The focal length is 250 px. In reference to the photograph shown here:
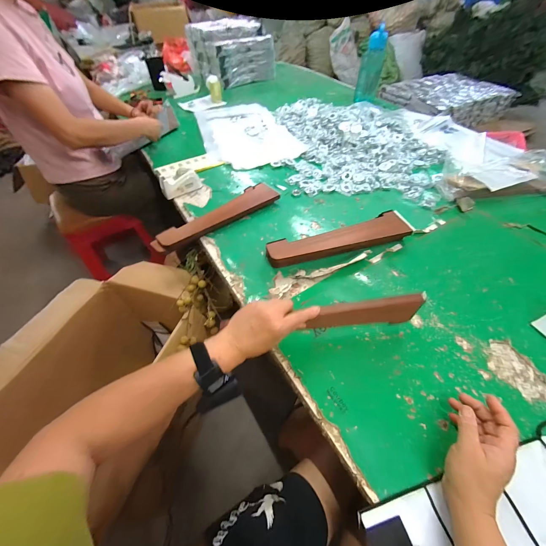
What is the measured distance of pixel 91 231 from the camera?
1.034 metres

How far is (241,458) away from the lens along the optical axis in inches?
36.22

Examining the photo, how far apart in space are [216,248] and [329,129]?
71.7cm

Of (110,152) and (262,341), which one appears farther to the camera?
(110,152)

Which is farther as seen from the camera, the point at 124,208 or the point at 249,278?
the point at 124,208

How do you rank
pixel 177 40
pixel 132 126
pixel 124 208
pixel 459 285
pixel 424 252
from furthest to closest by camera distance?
pixel 177 40
pixel 124 208
pixel 132 126
pixel 424 252
pixel 459 285

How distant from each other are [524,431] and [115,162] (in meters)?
1.303

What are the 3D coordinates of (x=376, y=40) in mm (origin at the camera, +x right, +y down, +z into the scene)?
(453, -1016, 1089)

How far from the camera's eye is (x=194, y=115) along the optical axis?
118.8 centimetres

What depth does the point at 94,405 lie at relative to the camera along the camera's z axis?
0.272m

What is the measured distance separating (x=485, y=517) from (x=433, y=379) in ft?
0.594

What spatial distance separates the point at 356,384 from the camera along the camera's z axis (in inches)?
16.98

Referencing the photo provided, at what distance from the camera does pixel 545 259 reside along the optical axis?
600mm

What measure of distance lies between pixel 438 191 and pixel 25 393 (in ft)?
3.968

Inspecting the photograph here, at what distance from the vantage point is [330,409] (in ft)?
1.339

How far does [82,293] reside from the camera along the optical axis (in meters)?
0.753

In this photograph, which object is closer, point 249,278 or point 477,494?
point 477,494

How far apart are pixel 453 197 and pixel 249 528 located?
0.914 m

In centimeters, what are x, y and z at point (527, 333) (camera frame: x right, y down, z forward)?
(50.1, 11.8, 49.0)

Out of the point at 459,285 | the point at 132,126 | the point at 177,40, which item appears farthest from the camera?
the point at 177,40

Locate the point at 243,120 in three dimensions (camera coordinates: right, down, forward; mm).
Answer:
(-123, -636, 1041)

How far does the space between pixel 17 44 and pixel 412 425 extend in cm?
118.2

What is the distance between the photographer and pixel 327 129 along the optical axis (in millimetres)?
984
